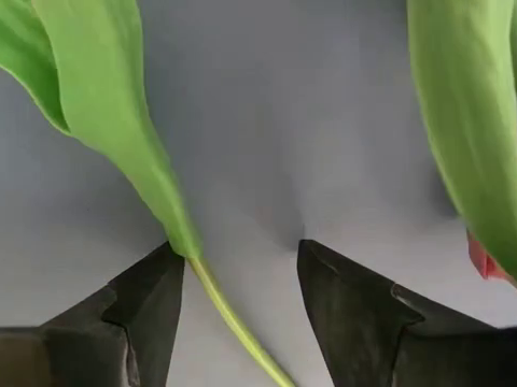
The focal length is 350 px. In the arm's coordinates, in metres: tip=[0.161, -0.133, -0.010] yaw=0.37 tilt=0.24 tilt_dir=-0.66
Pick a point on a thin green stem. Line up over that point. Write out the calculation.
Thin green stem: pixel (225, 312)
Spot straight below the gripper: (235, 243)
Offset right in the picture ≈ -0.004 m
Offset up in the picture ≈ -0.029 m
Picture right, in the arm's axes = (cos(yaw), sin(yaw)) = (cos(0.37), sin(0.37)) = (0.932, 0.362)
Picture up, in the arm's axes = (-sin(yaw), cos(yaw)) = (-0.362, 0.932)
Move = offset right × picture right + offset up × picture up = -0.004 × (0.932, 0.362) + (-0.029) × (-0.362, 0.932) = (0.007, -0.028) m
New position = tip + move = (0.161, -0.133) + (0.007, -0.028) = (0.168, -0.161) m
Length of the move = √(0.007² + (-0.028)²) = 0.029 m
Lined up to begin with (within 0.02 m)? 0.029 ≥ 0.02, so no
